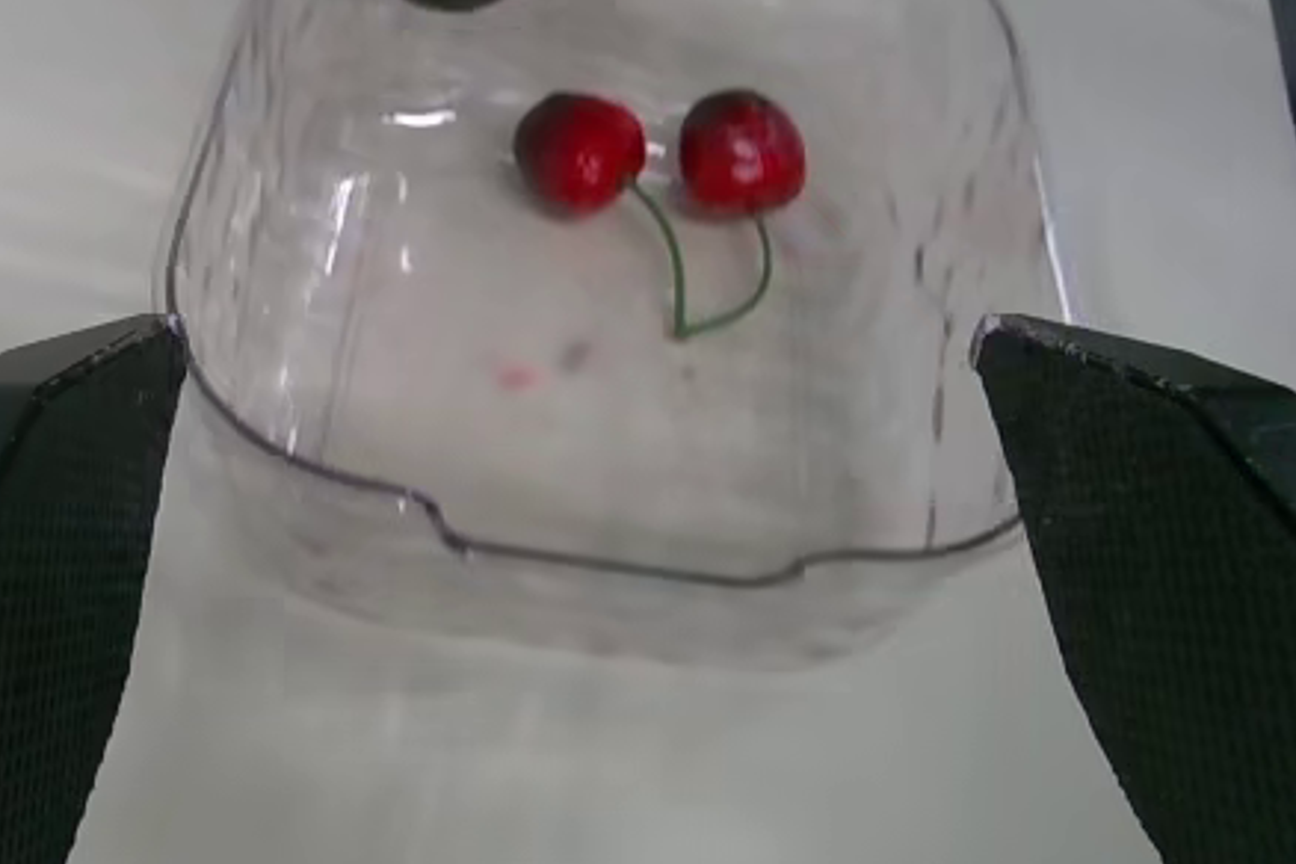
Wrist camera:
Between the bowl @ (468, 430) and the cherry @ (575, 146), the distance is 72 millimetres.
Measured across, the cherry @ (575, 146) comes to 29 millimetres.
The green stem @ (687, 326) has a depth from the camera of 274 millimetres.
